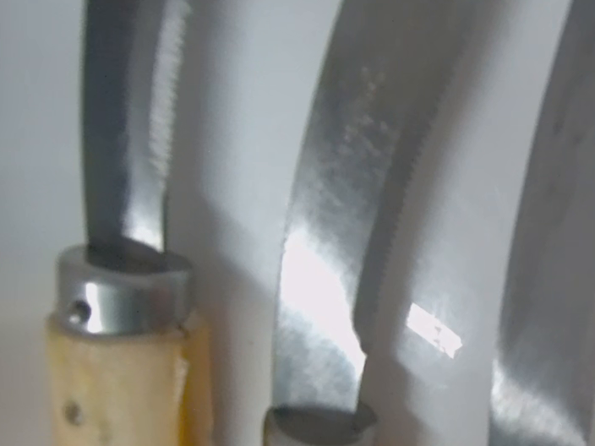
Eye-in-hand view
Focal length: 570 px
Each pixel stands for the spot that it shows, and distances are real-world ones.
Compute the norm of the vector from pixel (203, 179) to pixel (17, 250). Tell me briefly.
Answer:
Around 3 cm.
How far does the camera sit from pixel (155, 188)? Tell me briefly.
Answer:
Roughly 9 cm.
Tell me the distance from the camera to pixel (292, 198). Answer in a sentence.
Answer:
It's roughly 8 cm from the lens.
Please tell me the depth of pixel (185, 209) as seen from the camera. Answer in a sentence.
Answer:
The depth is 9 cm.
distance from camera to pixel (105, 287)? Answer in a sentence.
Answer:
It's about 9 cm away.
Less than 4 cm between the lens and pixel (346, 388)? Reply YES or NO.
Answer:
NO
